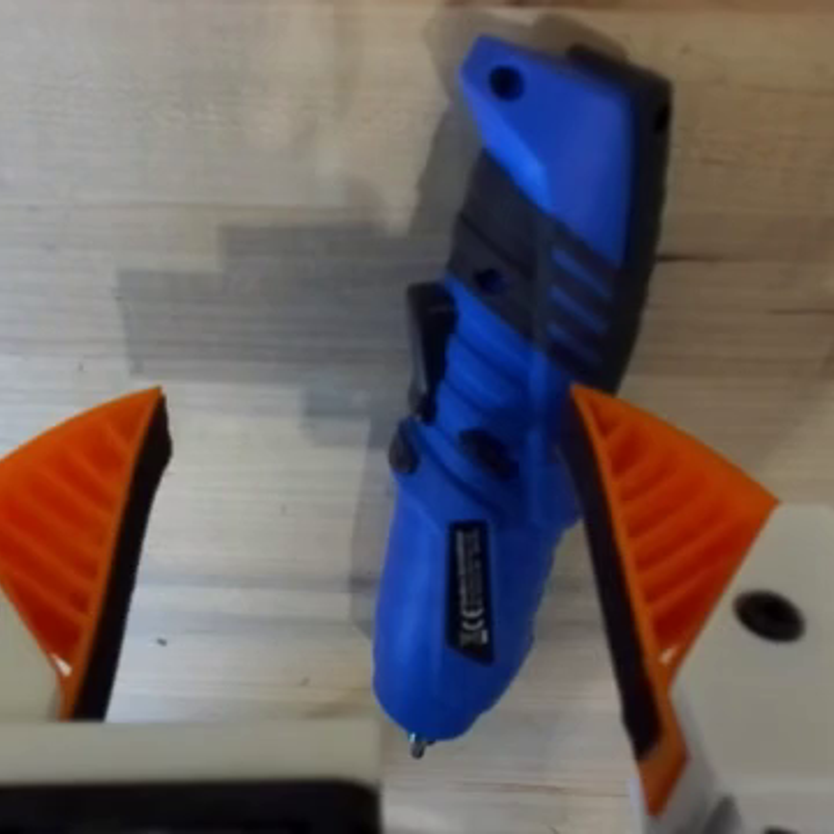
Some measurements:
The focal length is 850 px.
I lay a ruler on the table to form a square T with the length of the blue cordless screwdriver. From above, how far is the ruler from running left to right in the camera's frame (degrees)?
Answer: 10 degrees
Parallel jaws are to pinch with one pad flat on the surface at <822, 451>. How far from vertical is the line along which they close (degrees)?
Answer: 0 degrees
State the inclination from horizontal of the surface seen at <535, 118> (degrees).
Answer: 28 degrees
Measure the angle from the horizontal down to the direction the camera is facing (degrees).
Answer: 57 degrees
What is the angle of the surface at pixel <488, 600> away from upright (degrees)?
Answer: 70 degrees
